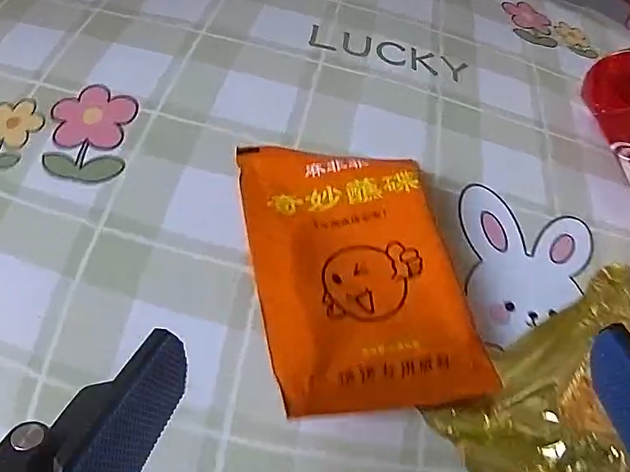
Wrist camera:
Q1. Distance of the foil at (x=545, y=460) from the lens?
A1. ~15.0 cm.

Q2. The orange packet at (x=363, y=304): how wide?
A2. ~7.2 cm.

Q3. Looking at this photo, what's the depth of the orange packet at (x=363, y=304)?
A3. ~17.5 cm.

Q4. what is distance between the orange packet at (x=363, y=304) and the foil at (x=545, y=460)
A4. ~8.6 cm.

